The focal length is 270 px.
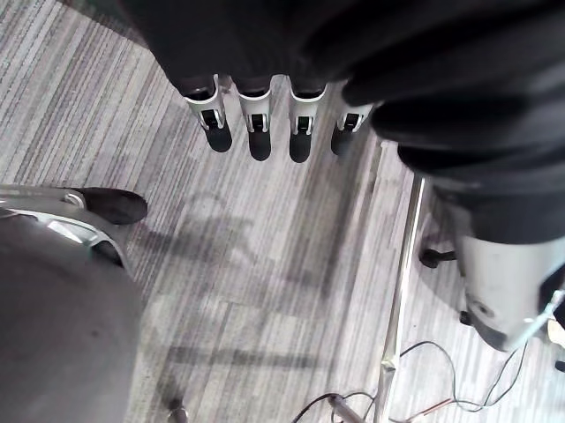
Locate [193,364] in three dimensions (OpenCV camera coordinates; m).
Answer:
(-0.206, 0.309, 0.571)

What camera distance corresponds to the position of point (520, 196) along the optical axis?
2.71 inches

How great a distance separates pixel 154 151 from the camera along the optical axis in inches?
20.94

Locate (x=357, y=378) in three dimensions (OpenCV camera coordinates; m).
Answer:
(0.189, 0.447, 0.755)

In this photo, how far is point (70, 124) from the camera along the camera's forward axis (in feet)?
1.562

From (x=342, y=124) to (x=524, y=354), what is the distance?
167.9 centimetres

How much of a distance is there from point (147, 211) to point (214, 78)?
0.494 metres

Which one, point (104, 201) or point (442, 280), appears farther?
point (442, 280)

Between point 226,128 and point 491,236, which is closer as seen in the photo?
point 491,236

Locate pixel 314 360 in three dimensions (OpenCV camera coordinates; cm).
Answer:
(6.2, 36.6, 69.4)

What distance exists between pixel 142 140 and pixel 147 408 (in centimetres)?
53.1

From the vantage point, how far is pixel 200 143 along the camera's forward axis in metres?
0.569

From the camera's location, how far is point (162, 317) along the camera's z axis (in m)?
0.543

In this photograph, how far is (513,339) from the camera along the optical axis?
12.2 cm

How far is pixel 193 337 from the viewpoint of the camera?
570mm

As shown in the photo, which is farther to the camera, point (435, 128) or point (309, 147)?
point (309, 147)

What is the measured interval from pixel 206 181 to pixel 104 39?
31.4 centimetres

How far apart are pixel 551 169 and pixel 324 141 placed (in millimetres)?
669

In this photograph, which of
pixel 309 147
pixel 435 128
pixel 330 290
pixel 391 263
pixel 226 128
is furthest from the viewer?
pixel 391 263

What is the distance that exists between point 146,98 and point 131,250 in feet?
0.981

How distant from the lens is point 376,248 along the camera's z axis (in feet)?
2.548

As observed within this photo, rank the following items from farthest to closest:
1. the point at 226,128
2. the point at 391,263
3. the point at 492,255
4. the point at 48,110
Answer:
the point at 391,263
the point at 48,110
the point at 226,128
the point at 492,255

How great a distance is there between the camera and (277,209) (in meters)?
0.643
